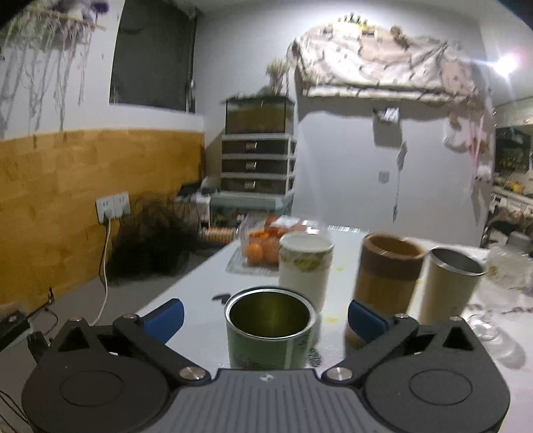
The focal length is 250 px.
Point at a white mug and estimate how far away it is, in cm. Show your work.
Location: (305, 266)
Opposite edges: (279, 266), (328, 274)
Size in pixels = √((328 − 279)² + (274 − 266)²) = 50 px
True size ≈ 5.8 cm
Depth = focal length × true size ÷ size in pixels = 250 × 5.8 ÷ 50 = 29.0 cm
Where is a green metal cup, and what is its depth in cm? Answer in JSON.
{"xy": [270, 328], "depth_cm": 23.5}
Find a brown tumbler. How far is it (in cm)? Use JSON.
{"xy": [386, 280], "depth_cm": 21.7}
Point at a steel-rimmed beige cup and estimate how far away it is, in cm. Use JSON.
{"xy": [448, 286], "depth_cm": 22.1}
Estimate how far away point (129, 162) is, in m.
0.877
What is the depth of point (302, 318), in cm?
20.8
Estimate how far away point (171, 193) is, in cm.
115.6
